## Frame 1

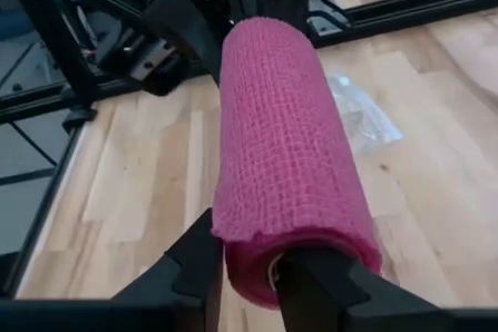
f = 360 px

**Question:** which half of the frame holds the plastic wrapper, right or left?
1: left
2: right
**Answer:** 2

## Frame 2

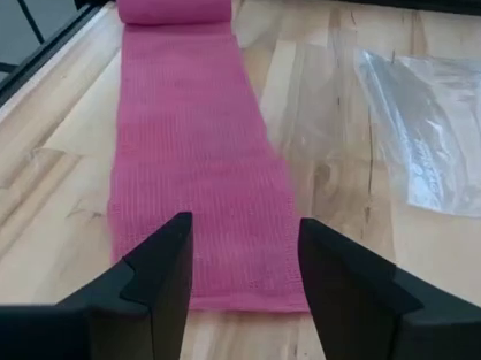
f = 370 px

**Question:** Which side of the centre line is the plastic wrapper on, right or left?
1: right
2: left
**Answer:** 1

